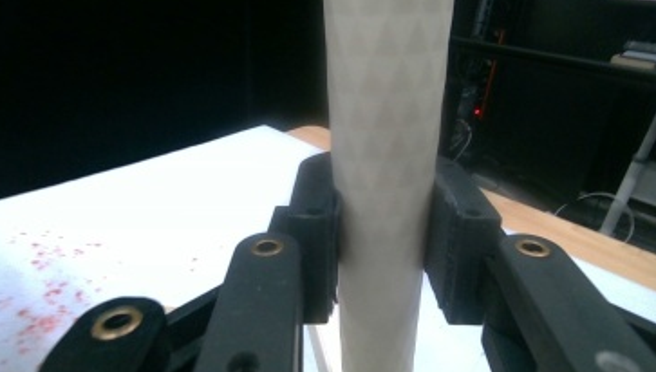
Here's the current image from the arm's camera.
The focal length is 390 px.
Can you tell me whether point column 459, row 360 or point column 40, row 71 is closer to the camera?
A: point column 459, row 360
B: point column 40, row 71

A

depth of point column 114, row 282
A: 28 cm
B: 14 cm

A

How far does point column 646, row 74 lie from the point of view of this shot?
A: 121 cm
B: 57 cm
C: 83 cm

C

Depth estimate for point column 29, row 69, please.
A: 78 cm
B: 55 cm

A

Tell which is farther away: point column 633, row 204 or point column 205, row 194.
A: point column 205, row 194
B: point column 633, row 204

B

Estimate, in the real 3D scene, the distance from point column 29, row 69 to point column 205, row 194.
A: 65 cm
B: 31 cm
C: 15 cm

A

